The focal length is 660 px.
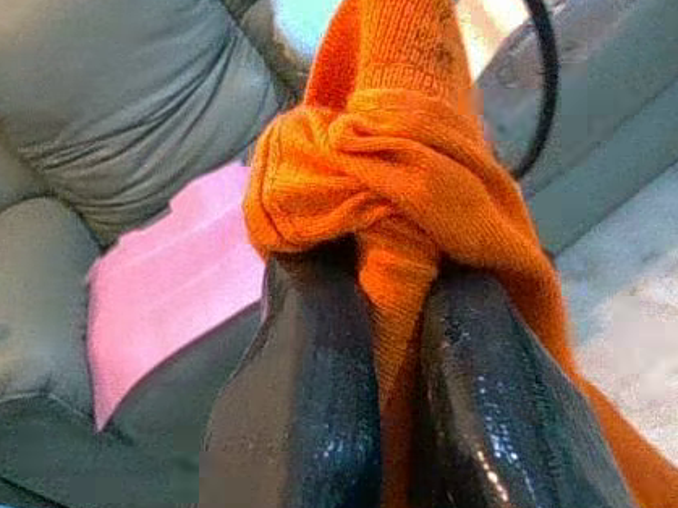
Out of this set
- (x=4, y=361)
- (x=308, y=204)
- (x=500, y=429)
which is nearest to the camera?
(x=500, y=429)

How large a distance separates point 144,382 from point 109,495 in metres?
0.267

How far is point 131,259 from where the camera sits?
1.080m

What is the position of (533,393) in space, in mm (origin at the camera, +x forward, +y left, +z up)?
(63, -19, -13)

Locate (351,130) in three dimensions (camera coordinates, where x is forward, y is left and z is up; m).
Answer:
(0.079, -0.001, 0.015)

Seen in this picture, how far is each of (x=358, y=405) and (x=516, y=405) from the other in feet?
0.049

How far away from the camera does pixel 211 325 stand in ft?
2.847

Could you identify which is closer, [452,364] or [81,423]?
[452,364]

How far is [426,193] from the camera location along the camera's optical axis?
0.248 ft

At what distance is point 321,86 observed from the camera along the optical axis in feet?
0.310

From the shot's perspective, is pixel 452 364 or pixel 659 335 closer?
pixel 452 364

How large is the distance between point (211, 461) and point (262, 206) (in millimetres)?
34

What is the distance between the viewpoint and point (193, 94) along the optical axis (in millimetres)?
1235

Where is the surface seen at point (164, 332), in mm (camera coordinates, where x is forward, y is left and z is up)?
(894, 241, -107)

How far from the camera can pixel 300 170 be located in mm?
82

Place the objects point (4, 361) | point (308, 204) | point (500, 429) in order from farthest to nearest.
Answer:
1. point (4, 361)
2. point (308, 204)
3. point (500, 429)

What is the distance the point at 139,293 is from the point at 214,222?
6.26 inches

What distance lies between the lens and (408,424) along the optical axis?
77 mm

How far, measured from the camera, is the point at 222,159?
49.43 inches

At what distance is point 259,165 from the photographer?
0.089 metres

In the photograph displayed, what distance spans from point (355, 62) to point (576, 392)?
5.3 centimetres

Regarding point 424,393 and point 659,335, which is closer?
point 424,393
